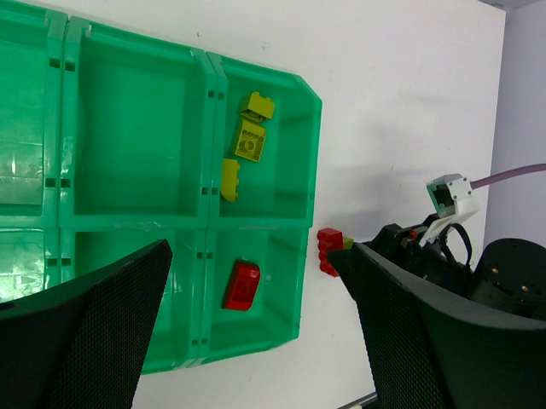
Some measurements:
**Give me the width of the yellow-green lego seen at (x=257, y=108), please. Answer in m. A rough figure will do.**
0.04 meters

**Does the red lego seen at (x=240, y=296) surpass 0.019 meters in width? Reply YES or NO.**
YES

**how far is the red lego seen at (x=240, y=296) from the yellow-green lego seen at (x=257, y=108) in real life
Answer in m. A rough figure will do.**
0.22 meters

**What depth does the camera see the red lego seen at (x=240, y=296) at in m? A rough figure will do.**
0.41 meters

